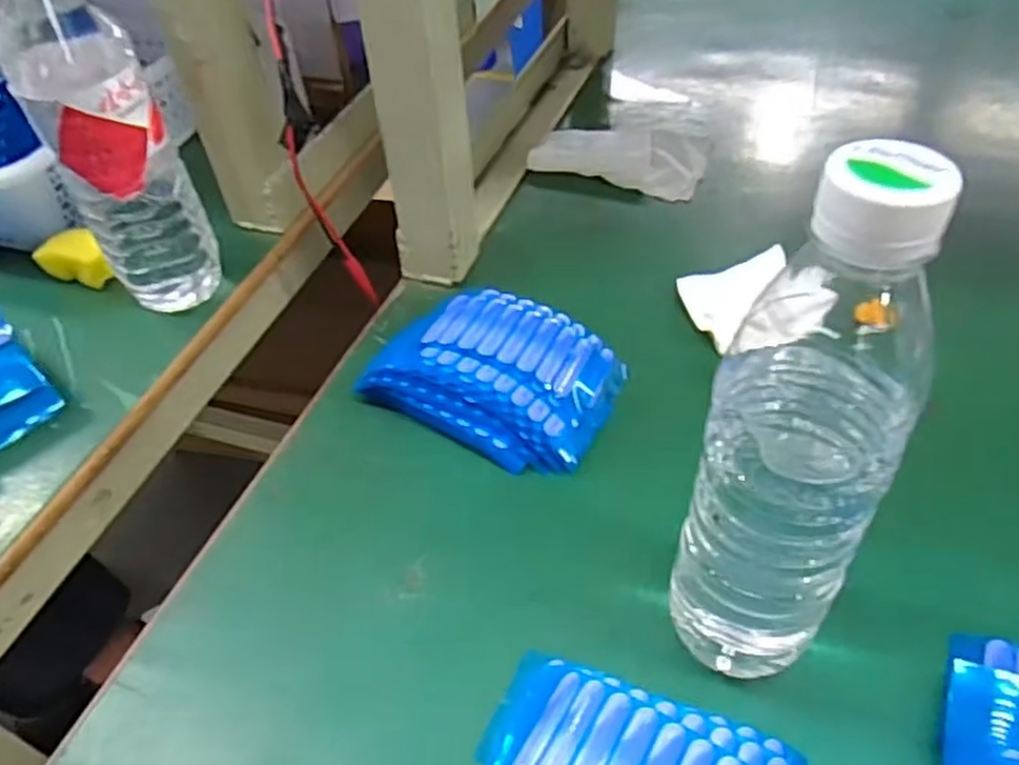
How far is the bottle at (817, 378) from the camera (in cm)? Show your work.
Opposite edges: (922, 143), (705, 663)
Physical size ≈ 20.0 cm
Size in the image = √((922 - 705)² + (663 - 143)²) = 563 px
Focal length ≈ 770 px
Depth = focal length × physical size / size in the image = 770 × 20.0 / 563 = 27.4 cm
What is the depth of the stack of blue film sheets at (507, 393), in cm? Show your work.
Opposite edges: (390, 339), (593, 441)
Physical size ≈ 13.3 cm
Size in the image = √((593 - 390)² + (441 - 339)²) = 227 px
Depth = focal length × physical size / size in the image = 770 × 13.3 / 227 = 45.1 cm
